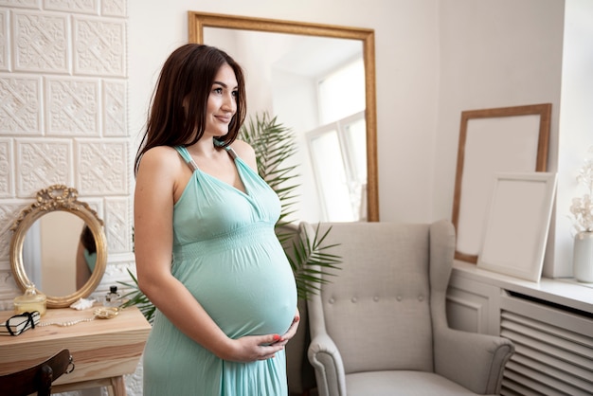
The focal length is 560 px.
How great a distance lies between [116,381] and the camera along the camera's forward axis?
206cm

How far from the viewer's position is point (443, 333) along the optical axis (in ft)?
8.44

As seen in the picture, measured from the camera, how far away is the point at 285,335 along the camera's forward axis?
1.44 m

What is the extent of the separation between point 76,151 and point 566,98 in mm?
2177

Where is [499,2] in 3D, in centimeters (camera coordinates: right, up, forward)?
(104, 100, 284)

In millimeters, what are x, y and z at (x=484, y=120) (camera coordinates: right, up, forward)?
(986, 405, 2920)

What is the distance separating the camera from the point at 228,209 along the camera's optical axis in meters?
1.35

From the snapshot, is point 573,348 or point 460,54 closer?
point 573,348

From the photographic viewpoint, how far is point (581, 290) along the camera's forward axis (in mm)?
2266

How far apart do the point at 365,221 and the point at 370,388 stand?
1086 mm

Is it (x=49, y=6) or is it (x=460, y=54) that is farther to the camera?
(x=460, y=54)

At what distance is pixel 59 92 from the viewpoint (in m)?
2.35

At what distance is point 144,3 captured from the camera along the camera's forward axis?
265 centimetres

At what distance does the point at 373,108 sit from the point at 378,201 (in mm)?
526

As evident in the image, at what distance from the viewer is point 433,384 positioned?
2318 millimetres

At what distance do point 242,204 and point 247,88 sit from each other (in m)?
1.56

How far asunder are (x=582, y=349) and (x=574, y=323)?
0.31 feet

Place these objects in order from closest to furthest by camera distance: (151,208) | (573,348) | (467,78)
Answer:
1. (151,208)
2. (573,348)
3. (467,78)

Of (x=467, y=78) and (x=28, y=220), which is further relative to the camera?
(x=467, y=78)

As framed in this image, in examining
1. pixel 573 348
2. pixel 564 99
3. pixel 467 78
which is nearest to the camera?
pixel 573 348

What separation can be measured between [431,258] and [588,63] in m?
1.14

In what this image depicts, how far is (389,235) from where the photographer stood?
9.00 ft

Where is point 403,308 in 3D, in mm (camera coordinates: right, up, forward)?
(515, -533, 2688)
